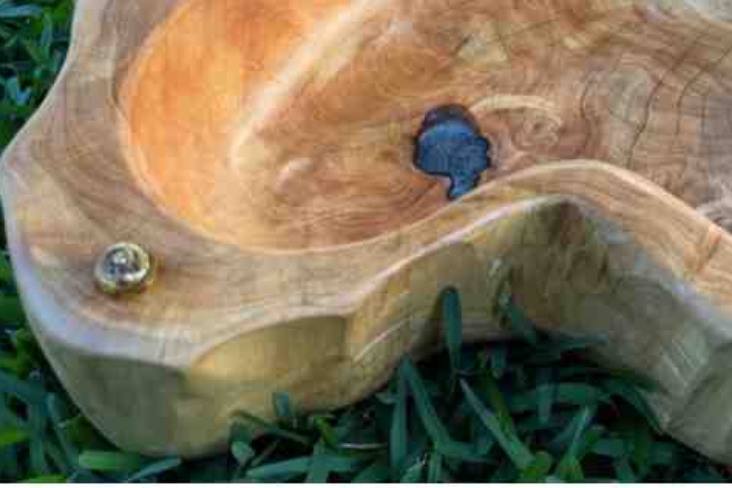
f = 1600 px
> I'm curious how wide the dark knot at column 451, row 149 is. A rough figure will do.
38 mm
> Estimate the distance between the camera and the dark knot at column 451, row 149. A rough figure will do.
686 mm
